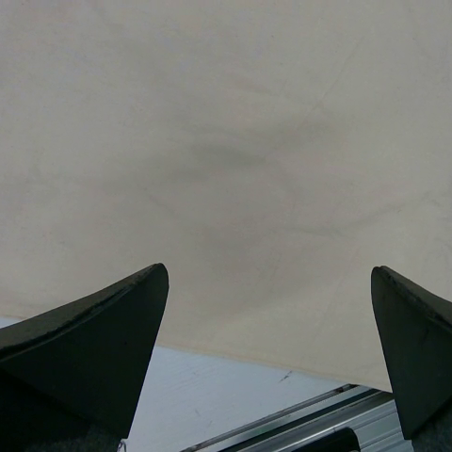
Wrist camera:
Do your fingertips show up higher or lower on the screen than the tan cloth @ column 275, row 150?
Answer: lower
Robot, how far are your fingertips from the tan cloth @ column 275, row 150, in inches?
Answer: 7.3
